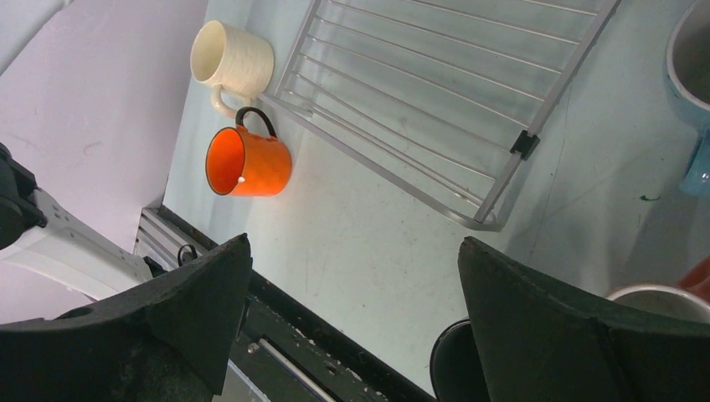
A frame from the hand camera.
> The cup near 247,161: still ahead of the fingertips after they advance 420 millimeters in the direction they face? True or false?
False.
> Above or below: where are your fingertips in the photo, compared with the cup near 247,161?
Below.
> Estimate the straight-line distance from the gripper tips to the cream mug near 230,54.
446 millimeters.
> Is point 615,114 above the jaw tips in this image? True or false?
True.
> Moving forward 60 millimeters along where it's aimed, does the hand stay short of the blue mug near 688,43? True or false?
True.
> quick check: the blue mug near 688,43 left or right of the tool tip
Right.
